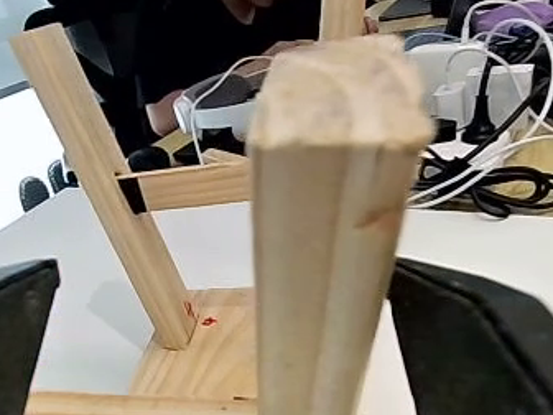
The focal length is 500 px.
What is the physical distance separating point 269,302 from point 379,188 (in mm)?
27

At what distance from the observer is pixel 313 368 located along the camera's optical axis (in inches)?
3.58

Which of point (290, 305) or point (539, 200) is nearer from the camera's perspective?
point (290, 305)

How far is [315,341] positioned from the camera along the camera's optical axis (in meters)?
0.086

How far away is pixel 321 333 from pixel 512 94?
1.735ft

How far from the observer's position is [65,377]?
0.351m

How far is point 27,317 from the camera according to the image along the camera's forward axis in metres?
0.084

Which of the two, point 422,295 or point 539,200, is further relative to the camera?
point 539,200

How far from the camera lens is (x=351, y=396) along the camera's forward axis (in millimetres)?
96

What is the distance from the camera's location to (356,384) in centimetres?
9.5

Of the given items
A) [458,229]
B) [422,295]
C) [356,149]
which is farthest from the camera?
[458,229]

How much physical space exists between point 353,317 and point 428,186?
0.430m

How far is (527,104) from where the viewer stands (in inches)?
20.66

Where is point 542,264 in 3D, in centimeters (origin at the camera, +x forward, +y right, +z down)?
(38.8, 19.2, 4.2)

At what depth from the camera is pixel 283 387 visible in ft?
0.315

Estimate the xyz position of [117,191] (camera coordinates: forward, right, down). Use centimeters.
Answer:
(29.9, -9.7, -1.0)

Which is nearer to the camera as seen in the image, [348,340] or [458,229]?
[348,340]

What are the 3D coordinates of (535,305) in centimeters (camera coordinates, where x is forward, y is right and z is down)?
(7.3, 3.6, 1.4)

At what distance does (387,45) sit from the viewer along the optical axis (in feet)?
0.278

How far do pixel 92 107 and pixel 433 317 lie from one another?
25.7 cm

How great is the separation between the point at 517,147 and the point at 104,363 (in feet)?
1.523

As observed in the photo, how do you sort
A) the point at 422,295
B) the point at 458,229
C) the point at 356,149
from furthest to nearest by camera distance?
the point at 458,229
the point at 422,295
the point at 356,149

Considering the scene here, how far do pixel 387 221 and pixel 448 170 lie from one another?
1.450 feet
